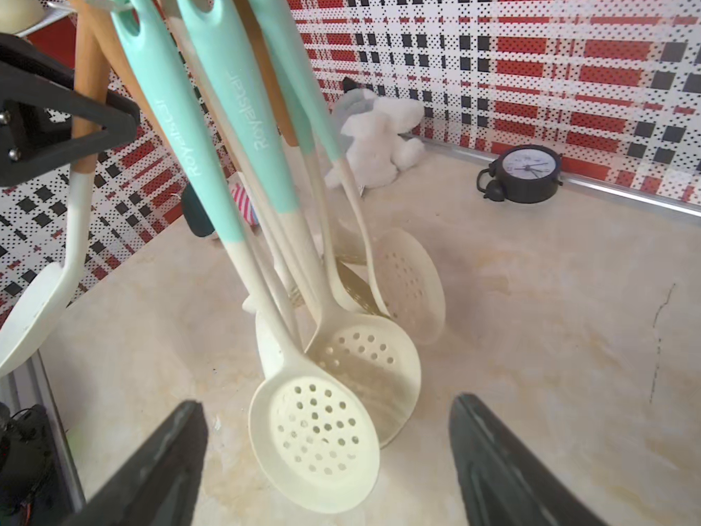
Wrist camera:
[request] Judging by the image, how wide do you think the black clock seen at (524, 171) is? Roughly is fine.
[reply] 120 mm.
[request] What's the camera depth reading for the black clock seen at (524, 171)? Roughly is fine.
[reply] 535 mm.
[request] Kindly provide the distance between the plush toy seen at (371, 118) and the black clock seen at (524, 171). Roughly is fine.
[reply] 248 mm.
